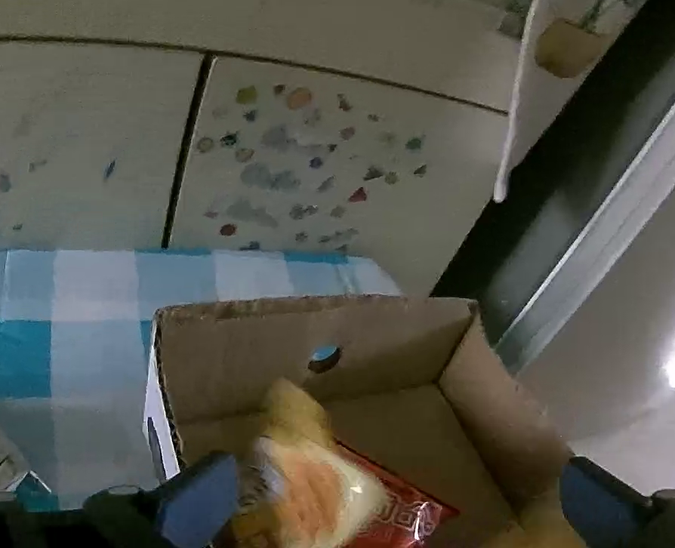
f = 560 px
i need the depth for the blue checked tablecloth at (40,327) Around 295 millimetres.
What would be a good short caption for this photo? Snack packets in a cardboard box
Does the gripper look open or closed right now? The gripper is open, with its two dark fingers spread wide apart.
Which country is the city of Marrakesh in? Marrakesh is in Morocco.
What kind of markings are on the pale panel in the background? It has a scattering of small colourful spots and shapes, along with some grey patches.
